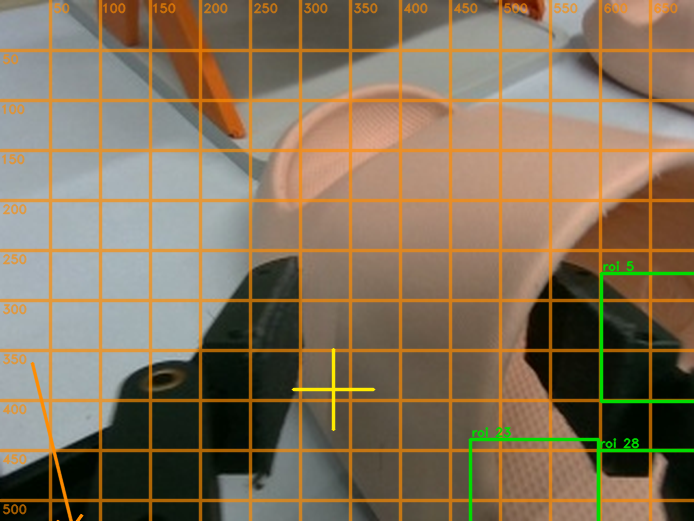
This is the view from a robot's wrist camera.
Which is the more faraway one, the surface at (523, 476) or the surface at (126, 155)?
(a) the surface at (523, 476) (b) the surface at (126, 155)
b
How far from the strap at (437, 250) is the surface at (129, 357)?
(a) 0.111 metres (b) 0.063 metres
a
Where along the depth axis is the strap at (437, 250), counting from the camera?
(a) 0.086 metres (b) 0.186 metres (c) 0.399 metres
a
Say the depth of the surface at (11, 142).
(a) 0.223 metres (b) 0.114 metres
a
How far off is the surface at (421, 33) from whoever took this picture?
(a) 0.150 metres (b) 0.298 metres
b
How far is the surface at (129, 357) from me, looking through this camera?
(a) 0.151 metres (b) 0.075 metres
a
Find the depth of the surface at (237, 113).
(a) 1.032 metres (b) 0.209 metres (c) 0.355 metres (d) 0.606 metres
b
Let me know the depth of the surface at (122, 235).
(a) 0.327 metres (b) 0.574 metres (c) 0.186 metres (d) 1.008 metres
c
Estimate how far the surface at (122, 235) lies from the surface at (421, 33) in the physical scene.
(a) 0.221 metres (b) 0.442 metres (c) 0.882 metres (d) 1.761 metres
a
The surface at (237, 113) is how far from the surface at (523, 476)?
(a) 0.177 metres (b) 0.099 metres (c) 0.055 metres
a
